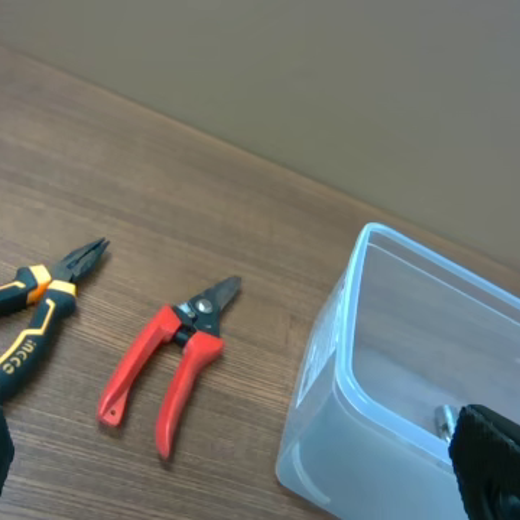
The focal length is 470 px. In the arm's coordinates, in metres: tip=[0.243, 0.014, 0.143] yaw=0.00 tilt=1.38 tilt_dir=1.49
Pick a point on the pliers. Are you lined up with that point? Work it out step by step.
Pliers: pixel (42, 286)
Where the gripper would land if it went straight down: below the image
Error right in the image ~ -0.069 m
Error up in the image ~ 0.163 m
Image right, in the arm's axes = (cos(yaw), sin(yaw)) = (cos(0.00), sin(0.00)) = (1.000, 0.000)
Image up, in the arm's axes = (-sin(yaw), cos(yaw)) = (0.000, 1.000)
Move = error right * image right + error up * image up = -0.069 * (1.000, 0.000) + 0.163 * (0.000, 1.000) = (-0.069, 0.163) m
Goal = tip + move = (0.243, 0.014) + (-0.069, 0.163) = (0.174, 0.177) m
Distance to move = sqrt((-0.069)**2 + 0.163**2) = 0.177 m
Lined up (within 0.02 m)? 0.177 >= 0.02, so no
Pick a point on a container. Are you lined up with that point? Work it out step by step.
Container: pixel (428, 340)
Where the gripper would land if it went straight down: below the image
Error right in the image ~ 0.215 m
Error up in the image ~ 0.200 m
Image right, in the arm's axes = (cos(yaw), sin(yaw)) = (cos(0.00), sin(0.00)) = (1.000, 0.000)
Image up, in the arm's axes = (-sin(yaw), cos(yaw)) = (0.000, 1.000)
Move = error right * image right + error up * image up = 0.215 * (1.000, 0.000) + 0.200 * (0.000, 1.000) = (0.215, 0.200) m
Goal = tip + move = (0.243, 0.014) + (0.215, 0.200) = (0.458, 0.214) m
Distance to move = sqrt(0.215**2 + 0.200**2) = 0.294 m
Lined up (within 0.02 m)? 0.294 >= 0.02, so no
